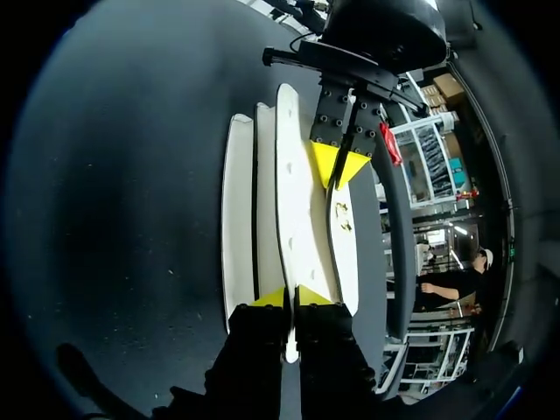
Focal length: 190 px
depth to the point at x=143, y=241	8.6 centimetres.
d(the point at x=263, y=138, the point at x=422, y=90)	369.5 centimetres.
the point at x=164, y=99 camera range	10.1 centimetres.
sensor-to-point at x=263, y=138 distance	14.3 centimetres.
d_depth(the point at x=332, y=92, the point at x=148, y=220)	2.6 centimetres.
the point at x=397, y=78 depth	9.7 centimetres.
